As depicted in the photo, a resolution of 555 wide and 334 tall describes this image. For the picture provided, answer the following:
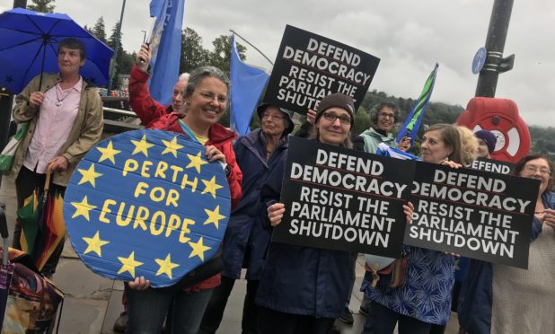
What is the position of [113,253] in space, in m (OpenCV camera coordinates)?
(-0.68, 0.36, 1.92)

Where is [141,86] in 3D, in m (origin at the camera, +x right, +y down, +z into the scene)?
(-0.84, -0.50, 2.85)

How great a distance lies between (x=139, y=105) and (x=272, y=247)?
1.29 m

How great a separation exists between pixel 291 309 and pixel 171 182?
0.85 metres

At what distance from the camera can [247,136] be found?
11.0 feet

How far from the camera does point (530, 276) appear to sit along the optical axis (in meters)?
2.78

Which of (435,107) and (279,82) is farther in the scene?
(435,107)

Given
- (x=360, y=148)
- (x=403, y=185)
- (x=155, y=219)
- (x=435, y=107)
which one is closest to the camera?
(x=155, y=219)

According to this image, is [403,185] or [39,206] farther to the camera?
[39,206]

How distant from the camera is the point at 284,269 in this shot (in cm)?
233

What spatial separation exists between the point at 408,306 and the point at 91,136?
8.13 feet

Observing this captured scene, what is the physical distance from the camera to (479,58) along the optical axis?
6.69 meters

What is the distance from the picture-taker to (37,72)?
3.68 m

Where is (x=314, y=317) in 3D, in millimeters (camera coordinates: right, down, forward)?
(187, 755, 2307)

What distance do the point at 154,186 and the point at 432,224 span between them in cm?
156

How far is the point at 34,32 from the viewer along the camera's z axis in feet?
11.6

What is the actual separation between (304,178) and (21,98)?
227cm

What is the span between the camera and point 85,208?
6.34ft

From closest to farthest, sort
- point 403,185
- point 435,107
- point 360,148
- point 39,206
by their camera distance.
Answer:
point 403,185, point 39,206, point 360,148, point 435,107

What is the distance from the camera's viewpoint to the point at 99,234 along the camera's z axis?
192 centimetres

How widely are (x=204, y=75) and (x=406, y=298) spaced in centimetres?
163

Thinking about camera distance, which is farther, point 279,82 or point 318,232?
point 279,82

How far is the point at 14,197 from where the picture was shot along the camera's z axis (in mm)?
6277
